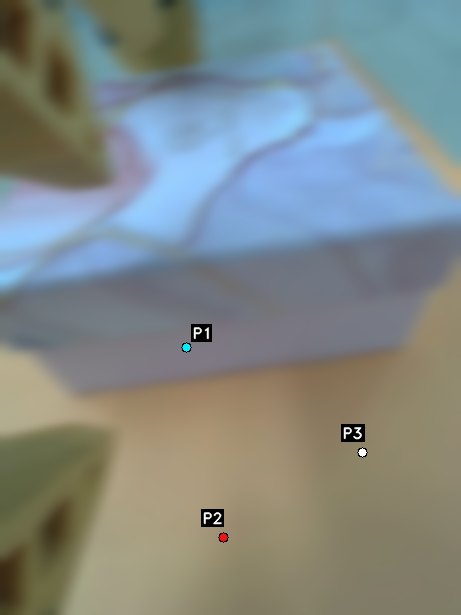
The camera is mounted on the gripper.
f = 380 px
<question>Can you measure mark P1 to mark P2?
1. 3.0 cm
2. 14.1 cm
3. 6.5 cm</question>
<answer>3</answer>
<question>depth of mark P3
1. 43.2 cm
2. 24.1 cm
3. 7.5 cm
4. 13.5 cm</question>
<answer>4</answer>
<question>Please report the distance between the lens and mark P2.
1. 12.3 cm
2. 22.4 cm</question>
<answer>1</answer>
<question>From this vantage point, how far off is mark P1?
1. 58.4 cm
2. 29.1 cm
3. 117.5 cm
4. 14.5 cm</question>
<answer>4</answer>
